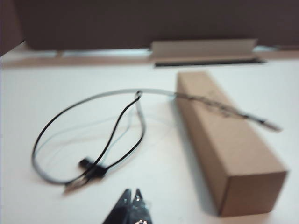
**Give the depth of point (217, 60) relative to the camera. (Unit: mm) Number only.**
737

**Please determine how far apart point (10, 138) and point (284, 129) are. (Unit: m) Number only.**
0.496

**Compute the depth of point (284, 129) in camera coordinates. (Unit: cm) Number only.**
40.0

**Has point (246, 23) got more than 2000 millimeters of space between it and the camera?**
nope

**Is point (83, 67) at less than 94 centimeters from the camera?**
yep

